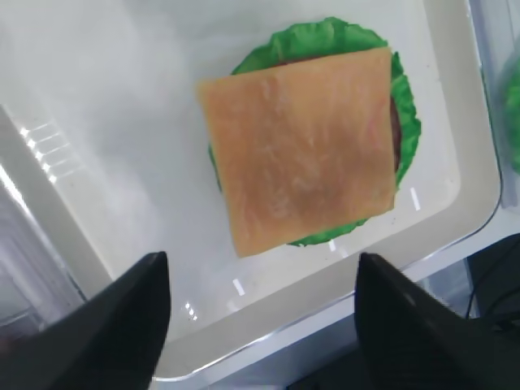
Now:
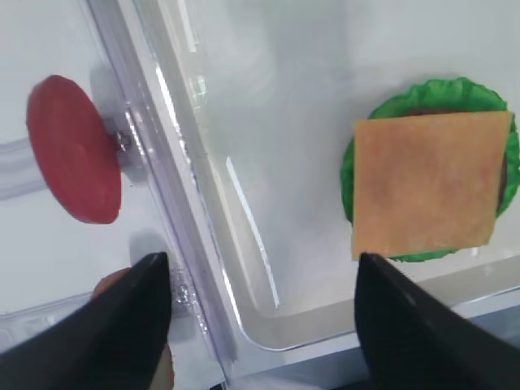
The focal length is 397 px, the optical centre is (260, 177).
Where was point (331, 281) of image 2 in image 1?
[235, 283]
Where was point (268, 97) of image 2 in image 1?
[104, 72]
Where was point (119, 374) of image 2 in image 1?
on the gripper
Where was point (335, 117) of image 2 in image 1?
[197, 86]
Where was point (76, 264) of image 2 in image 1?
out of view
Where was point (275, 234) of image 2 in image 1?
[153, 241]
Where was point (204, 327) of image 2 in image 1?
hidden
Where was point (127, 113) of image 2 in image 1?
out of view
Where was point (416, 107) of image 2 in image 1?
[282, 59]
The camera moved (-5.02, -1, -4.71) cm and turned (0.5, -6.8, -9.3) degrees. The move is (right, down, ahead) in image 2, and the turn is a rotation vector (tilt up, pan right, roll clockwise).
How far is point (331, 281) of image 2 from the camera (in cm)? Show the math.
Same point in image 1: (235, 283)
Lens distortion: small
With the camera's turn undone = (235, 283) rotated by (-0.5, 6.8, 9.3) degrees = (265, 285)
Shift in x = 265 - 331 = -66 px
Pixels from centre = 265 - 260 = 5 px
Depth = (focal length * move right - pixels from centre * move ahead) / shift = (397 * (-5.02) - 5 * (-4.71)) / (-66) = (-1992.94 - (-23.55)) / (-66) = -1969.39 / (-66) = 29.8 cm
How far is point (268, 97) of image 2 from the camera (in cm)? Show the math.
Same point in image 1: (104, 72)
Lens distortion: small
With the camera's turn undone = (104, 72) rotated by (-0.5, 6.8, 9.3) degrees = (174, 60)
Shift in x = 174 - 268 = -94 px
Pixels from centre = 174 - 260 = -86 px
Depth = (focal length * move right - pixels from centre * move ahead) / shift = (397 * (-5.02) - (-86) * (-4.71)) / (-94) = (-1992.94 - 405.06) / (-94) = -2398 / (-94) = 25.5 cm
